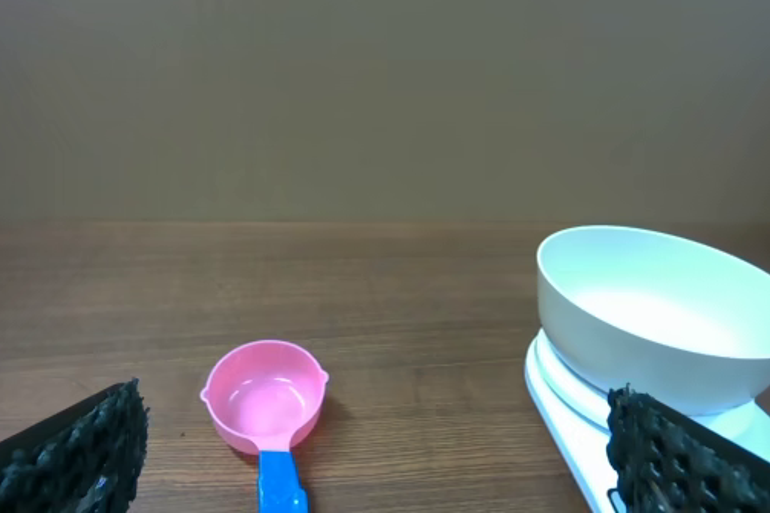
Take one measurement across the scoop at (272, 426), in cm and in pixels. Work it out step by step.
Real span ≈ 6.1 cm
Edges: (211, 416), (308, 432)
Span in pixels = √((308 − 211)² + (432 − 416)²) = 98 px
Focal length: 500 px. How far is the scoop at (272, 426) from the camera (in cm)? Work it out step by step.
Distance from the camera = focal length × real span ÷ span in pixels = 500 × 6.1 ÷ 98 = 31.1 cm
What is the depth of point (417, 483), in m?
0.298
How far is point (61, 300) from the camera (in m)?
0.441
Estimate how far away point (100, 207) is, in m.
0.594
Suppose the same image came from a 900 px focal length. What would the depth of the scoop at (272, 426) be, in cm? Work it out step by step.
Distance from the camera = focal length × real span ÷ span in pixels = 900 × 6.1 ÷ 98 = 56.0 cm
